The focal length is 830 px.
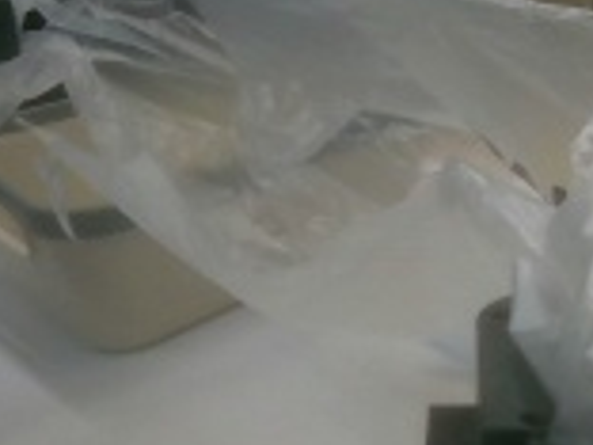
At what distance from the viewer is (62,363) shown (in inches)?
18.32

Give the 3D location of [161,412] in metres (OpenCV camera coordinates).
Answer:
(-0.063, 0.092, 0.413)

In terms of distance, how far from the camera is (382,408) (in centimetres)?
38.7

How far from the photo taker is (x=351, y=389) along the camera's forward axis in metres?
0.404

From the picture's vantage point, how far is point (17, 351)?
1.581 ft

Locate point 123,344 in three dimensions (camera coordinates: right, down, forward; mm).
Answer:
(-88, 65, 463)

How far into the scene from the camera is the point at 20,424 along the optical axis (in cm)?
42.3

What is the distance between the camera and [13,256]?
0.500 metres

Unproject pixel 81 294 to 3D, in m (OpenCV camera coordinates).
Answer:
(-0.105, 0.038, 0.451)

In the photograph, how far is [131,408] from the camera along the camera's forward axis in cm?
41.9

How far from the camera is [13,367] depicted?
0.469 m

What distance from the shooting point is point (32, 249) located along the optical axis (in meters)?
0.460
